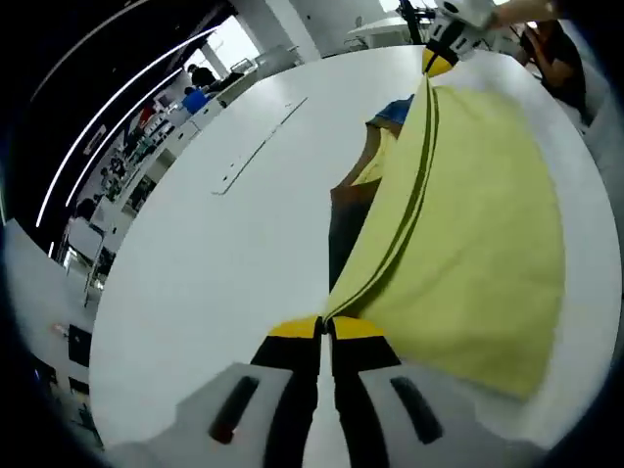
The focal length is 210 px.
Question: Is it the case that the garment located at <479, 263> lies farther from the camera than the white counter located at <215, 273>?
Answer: No

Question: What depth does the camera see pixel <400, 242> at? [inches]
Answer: 5.4in

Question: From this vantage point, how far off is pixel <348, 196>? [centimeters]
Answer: 18.7cm

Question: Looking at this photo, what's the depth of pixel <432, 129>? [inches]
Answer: 7.1in

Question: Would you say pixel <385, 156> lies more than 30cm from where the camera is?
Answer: No

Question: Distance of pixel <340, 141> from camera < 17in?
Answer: Yes

